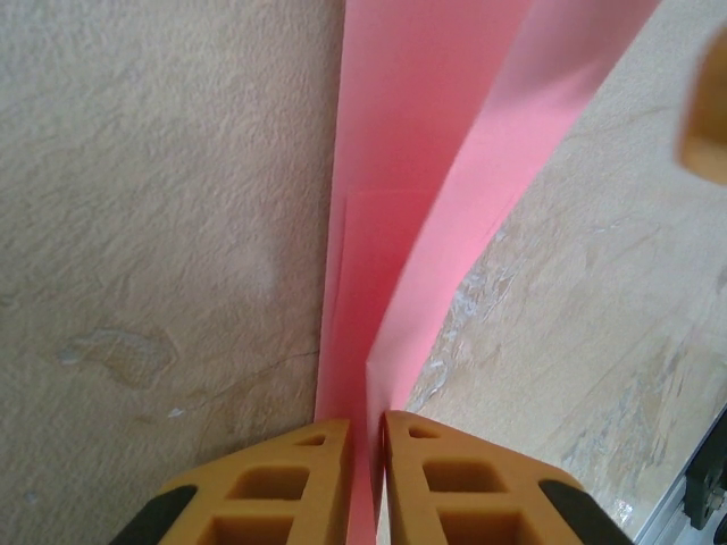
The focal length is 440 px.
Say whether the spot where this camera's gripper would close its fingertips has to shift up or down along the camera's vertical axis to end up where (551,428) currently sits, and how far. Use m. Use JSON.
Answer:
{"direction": "down", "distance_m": 0.021}

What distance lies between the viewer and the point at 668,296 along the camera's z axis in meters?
0.185

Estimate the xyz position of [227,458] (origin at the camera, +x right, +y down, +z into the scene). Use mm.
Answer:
(-22, 31, 72)

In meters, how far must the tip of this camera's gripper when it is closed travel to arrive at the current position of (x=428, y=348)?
0.023

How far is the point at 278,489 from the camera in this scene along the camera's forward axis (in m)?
0.073

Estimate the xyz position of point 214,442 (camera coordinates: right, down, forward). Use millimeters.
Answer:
(-25, 30, 76)

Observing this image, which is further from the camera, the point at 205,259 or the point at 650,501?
the point at 650,501

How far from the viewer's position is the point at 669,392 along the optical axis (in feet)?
0.720

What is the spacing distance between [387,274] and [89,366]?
0.051 meters

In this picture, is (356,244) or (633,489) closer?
(356,244)

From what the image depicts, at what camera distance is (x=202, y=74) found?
61 mm

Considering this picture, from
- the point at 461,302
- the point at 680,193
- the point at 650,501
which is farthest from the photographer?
the point at 650,501

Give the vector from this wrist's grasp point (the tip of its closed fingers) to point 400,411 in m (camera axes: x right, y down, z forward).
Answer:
(0.008, -0.005, -0.003)

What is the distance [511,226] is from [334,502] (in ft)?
0.251

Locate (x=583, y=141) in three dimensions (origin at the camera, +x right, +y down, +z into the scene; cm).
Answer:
(6.1, -3.5, 11.9)

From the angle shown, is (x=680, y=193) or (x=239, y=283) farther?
(x=680, y=193)

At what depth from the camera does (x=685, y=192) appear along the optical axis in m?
0.169

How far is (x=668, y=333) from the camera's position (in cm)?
19.7

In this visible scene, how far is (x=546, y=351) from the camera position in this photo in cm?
13.6

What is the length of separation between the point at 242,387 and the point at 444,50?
0.231 feet

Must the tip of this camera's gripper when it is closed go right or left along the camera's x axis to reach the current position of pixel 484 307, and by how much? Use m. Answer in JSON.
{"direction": "right", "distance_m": 0.031}

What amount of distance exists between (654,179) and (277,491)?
15.4 centimetres

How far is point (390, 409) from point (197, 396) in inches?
1.63

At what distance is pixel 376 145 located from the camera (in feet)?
0.255

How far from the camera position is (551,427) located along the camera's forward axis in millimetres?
151

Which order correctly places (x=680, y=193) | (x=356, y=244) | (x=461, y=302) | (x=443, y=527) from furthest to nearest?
(x=680, y=193)
(x=461, y=302)
(x=356, y=244)
(x=443, y=527)

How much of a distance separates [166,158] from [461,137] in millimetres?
55
